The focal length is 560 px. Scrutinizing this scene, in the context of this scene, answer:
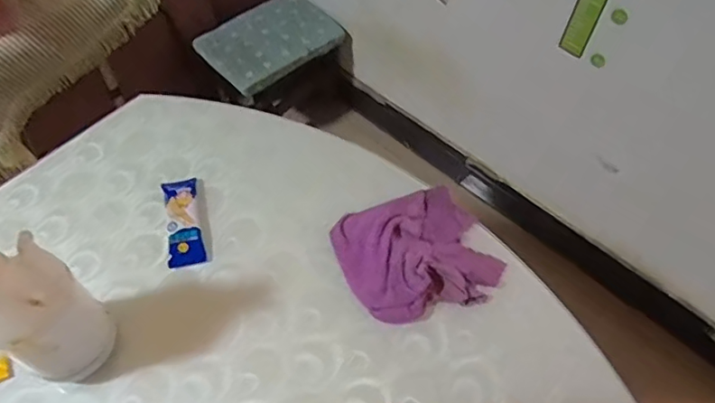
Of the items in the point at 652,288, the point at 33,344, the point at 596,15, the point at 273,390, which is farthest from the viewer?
the point at 652,288

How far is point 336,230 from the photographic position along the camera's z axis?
2.142 feet

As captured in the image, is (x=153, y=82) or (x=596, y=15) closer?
(x=596, y=15)

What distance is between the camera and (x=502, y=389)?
574 mm

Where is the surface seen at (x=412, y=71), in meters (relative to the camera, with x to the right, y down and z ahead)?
(0.145, -0.344, 1.480)

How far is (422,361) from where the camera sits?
59.0 cm

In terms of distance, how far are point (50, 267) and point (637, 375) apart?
145.5cm

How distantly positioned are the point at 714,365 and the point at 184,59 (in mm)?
1556

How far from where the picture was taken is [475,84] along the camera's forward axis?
133.3cm

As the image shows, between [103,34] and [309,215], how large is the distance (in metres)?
0.970

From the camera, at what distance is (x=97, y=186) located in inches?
27.56

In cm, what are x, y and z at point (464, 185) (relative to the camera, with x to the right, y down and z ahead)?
(30.6, -4.5, 159.1)

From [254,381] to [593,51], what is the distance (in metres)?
0.877

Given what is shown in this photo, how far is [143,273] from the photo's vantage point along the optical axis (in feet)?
2.084

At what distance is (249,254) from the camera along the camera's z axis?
650 millimetres

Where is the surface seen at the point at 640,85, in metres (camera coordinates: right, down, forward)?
(0.532, -0.218, 1.047)

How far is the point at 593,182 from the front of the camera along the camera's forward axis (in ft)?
4.105

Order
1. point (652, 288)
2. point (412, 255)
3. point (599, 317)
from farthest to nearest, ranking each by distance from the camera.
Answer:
1. point (599, 317)
2. point (652, 288)
3. point (412, 255)

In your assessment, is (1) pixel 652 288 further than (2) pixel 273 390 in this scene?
Yes

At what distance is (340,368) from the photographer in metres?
0.583

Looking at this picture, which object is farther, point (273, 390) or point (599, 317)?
point (599, 317)

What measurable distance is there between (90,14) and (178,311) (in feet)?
3.220

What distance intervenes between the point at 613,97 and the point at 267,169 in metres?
0.741
